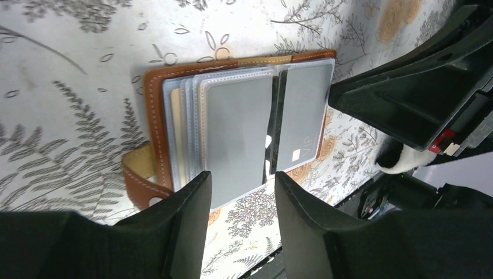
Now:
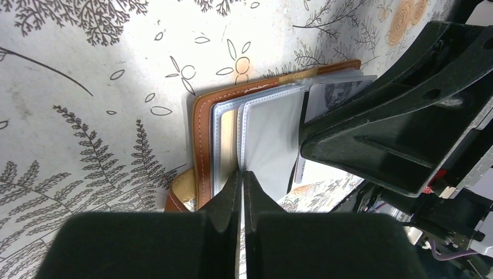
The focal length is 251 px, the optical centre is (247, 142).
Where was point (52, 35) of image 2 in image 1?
[52, 23]
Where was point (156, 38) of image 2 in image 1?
[139, 28]
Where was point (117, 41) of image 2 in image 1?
[106, 29]
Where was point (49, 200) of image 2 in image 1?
[50, 162]
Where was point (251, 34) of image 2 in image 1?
[229, 27]
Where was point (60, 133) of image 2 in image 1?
[59, 104]
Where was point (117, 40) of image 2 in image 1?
[106, 28]
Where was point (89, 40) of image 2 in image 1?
[82, 28]
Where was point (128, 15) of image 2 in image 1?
[115, 8]
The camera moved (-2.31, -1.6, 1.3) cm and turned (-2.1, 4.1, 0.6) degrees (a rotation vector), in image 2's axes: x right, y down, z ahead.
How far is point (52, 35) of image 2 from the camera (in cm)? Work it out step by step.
In image 1: (52, 23)
Lens distortion: small
Without the rotation = (52, 23) rotated by (2.1, -4.1, -0.6) degrees = (16, 6)
Shift in x = 16 − 52 = -36 px
Pixels from centre = 16 − 247 = -231 px
Depth = (focal length × move right − pixels from centre × move ahead) ÷ shift = (251 × (-2.31) − (-231) × 1.3) ÷ (-36) = (-579.81 − (-300.3)) ÷ (-36) = -279.51 ÷ (-36) = 7.8 cm
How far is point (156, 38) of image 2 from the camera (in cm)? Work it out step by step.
In image 1: (139, 28)
Lens distortion: small
Without the rotation = (139, 28) rotated by (2.1, -4.1, -0.6) degrees = (113, 14)
Shift in x = 113 − 156 = -43 px
Pixels from centre = 113 − 247 = -134 px
Depth = (focal length × move right − pixels from centre × move ahead) ÷ shift = (251 × (-2.31) − (-134) × 1.3) ÷ (-43) = (-579.81 − (-174.2)) ÷ (-43) = -405.61 ÷ (-43) = 9.4 cm
